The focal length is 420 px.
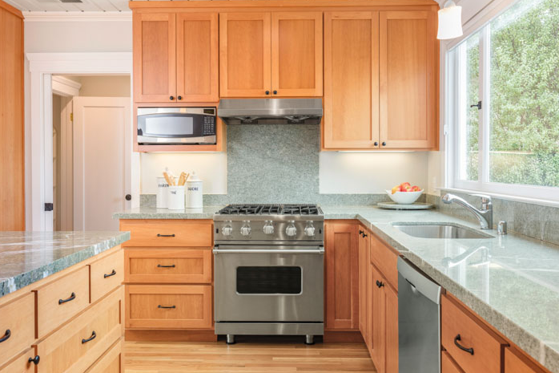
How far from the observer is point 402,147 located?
321cm

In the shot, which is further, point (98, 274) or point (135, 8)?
point (135, 8)

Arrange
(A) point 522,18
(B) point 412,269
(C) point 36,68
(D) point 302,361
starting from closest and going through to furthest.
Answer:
1. (B) point 412,269
2. (A) point 522,18
3. (D) point 302,361
4. (C) point 36,68

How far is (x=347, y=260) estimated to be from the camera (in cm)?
296

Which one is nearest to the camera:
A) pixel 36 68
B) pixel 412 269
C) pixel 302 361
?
pixel 412 269

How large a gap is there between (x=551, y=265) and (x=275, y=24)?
249 cm

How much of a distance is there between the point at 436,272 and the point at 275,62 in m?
2.25

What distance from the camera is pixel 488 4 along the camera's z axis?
2.40 metres

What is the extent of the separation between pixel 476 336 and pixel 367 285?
1576 millimetres

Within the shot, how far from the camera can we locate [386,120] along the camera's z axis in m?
3.19

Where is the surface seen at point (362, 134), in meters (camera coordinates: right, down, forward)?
(0.63, -0.40, 3.20)

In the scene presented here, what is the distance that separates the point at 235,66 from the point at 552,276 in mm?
2523

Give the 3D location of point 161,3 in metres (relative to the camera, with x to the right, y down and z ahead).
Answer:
(-0.90, -1.39, 3.16)

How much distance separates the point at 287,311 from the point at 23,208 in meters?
2.35

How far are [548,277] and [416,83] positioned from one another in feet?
7.28

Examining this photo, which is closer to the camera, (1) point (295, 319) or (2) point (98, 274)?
(2) point (98, 274)

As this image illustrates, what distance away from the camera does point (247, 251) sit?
2.88 metres

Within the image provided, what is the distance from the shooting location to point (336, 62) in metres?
3.17

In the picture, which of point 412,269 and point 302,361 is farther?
point 302,361

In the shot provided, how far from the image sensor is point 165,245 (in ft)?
9.72

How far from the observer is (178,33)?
10.4ft

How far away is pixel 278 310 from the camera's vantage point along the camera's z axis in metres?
2.92

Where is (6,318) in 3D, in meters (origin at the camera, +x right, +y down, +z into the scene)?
(-0.73, 0.35, 1.13)
